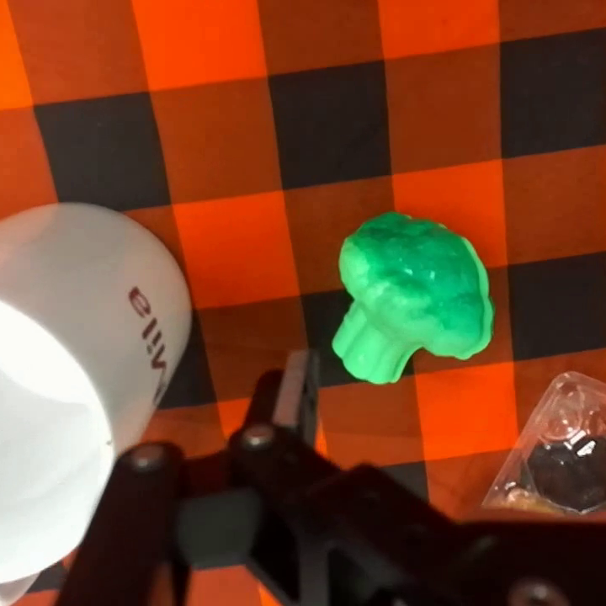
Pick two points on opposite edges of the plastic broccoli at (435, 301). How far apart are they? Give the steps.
Physical span ≈ 4.6 cm
Endpoints: (351, 295), (492, 306)
Apparent span = √((492 - 351)² + (306 - 295)²) = 141 px
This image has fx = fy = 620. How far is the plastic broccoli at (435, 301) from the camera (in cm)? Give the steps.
Depth = focal length × physical span / apparent span = 620 × 4.6 / 141 = 20.2 cm
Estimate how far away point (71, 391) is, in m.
0.227
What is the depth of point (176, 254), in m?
0.230
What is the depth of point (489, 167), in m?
0.226
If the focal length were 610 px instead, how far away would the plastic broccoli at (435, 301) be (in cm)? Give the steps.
Depth = focal length × physical span / apparent span = 610 × 4.6 / 141 = 19.9 cm
